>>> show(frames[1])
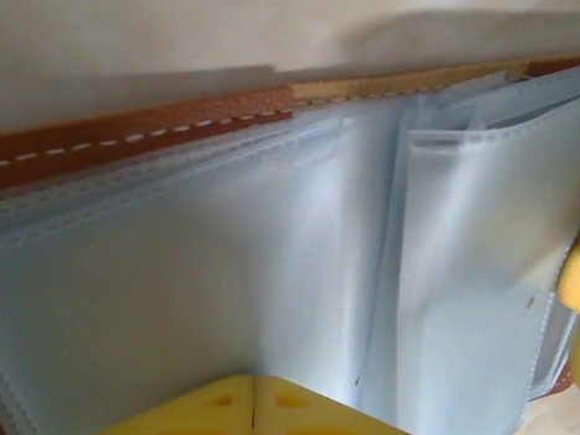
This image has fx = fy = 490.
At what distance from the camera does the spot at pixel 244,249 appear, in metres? about 0.075m
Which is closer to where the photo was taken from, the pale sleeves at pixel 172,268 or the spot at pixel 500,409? the pale sleeves at pixel 172,268
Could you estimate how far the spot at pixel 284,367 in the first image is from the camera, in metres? about 0.094m
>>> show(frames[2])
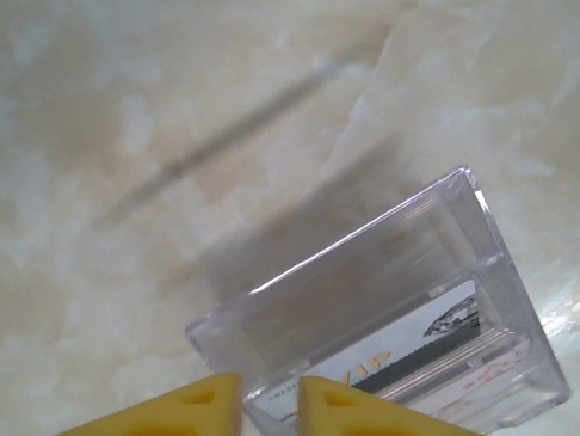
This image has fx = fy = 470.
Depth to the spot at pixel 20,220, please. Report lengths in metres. about 0.204m
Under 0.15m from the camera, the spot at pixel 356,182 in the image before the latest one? yes
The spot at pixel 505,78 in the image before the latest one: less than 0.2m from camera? yes
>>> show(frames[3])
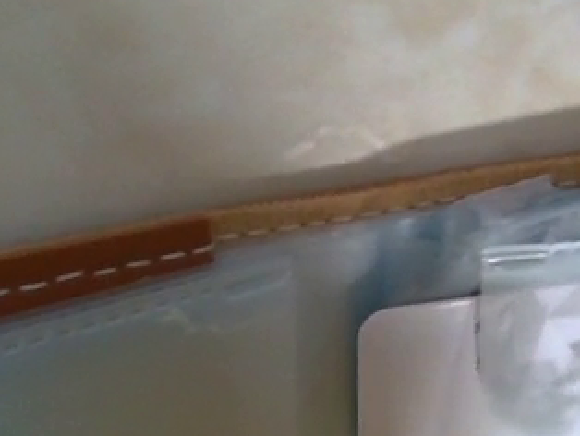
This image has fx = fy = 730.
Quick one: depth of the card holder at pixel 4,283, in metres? about 0.066m
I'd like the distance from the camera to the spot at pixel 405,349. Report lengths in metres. about 0.078m
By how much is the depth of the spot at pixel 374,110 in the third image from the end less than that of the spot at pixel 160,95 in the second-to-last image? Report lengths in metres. 0.125m
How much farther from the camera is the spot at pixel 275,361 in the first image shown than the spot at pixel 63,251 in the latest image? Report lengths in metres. 0.025m
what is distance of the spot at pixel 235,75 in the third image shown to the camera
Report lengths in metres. about 0.067m
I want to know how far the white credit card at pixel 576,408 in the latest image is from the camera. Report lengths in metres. about 0.086m
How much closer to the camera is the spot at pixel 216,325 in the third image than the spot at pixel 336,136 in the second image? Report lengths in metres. 0.130m
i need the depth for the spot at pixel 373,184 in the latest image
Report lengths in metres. about 0.075m
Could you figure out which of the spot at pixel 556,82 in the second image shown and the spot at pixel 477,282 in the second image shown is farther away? the spot at pixel 556,82 in the second image shown
